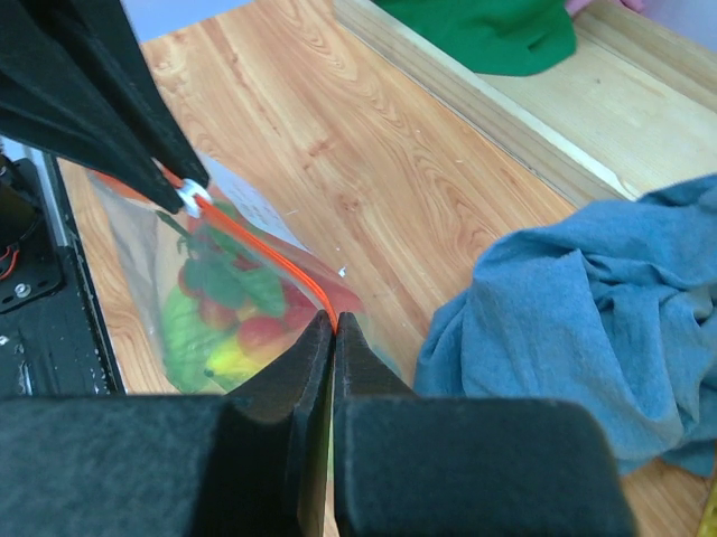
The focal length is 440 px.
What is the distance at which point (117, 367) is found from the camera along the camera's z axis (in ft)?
1.33

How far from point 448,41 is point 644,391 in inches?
18.82

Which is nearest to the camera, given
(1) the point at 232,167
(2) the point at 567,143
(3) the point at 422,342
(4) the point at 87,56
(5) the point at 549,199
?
(4) the point at 87,56

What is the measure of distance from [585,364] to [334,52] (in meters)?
0.52

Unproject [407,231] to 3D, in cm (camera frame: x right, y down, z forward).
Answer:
(5.4, -3.6, 45.6)

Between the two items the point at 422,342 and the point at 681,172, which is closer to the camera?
the point at 422,342

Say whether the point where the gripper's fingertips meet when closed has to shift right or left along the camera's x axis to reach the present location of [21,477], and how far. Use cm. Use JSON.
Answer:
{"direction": "left", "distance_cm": 1.7}

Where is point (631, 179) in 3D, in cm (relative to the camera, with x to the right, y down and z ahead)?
(29.7, -9.3, 46.4)

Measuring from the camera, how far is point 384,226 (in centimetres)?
46.0

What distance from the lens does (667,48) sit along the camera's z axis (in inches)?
20.08

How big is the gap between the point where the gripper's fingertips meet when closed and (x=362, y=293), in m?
0.28

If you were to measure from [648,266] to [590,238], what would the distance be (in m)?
0.04

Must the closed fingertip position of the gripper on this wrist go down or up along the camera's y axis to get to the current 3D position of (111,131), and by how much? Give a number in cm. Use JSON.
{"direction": "up", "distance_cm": 6.6}

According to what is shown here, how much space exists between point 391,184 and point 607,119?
0.27m

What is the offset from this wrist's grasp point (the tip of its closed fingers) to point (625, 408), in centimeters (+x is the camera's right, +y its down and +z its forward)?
(16.2, 6.3, 9.9)

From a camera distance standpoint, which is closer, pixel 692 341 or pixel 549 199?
pixel 692 341

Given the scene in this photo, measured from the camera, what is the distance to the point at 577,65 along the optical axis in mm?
550

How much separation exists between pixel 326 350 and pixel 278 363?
0.046 feet

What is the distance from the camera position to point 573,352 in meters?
0.26

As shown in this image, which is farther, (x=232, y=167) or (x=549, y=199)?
(x=232, y=167)

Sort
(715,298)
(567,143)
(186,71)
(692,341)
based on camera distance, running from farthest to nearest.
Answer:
1. (186,71)
2. (567,143)
3. (715,298)
4. (692,341)

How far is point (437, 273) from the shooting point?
431 mm

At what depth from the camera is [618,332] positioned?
27.7cm

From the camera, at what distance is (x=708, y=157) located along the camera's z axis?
0.47m

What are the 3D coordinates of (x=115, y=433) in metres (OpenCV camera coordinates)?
(-0.018, 0.012, 0.032)

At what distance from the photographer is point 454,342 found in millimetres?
361

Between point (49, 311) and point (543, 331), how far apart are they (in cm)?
45.4
